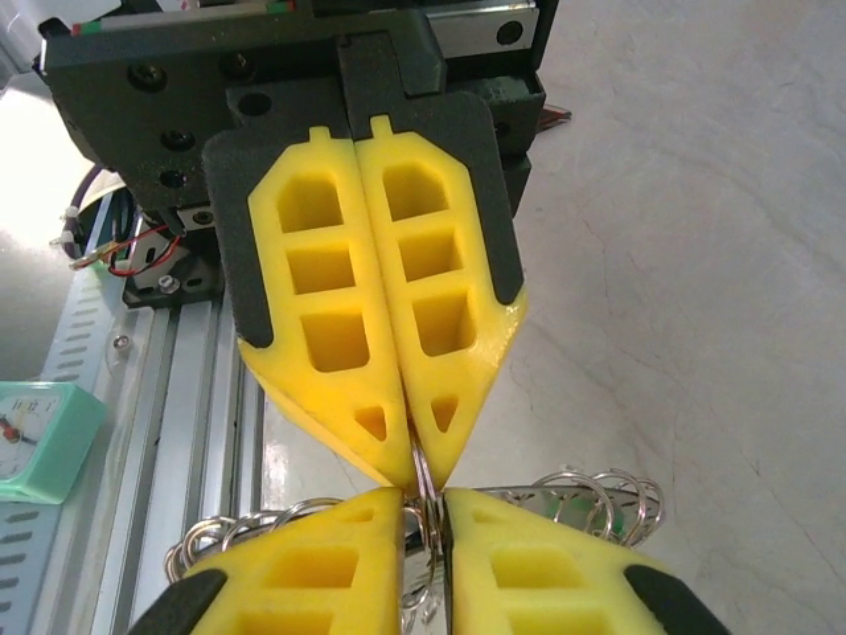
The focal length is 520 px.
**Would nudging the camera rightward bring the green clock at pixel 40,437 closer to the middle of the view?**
No.

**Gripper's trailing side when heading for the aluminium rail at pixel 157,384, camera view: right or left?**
Right.

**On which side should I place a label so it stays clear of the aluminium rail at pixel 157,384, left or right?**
Right.

